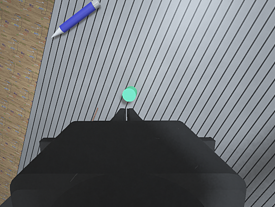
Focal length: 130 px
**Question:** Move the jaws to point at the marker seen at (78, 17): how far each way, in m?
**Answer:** left by 0.10 m and up by 0.16 m

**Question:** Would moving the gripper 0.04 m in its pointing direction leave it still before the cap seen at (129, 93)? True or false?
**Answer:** true

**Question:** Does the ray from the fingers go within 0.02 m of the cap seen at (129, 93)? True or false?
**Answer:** true

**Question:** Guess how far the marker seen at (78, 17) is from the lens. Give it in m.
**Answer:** 0.27 m

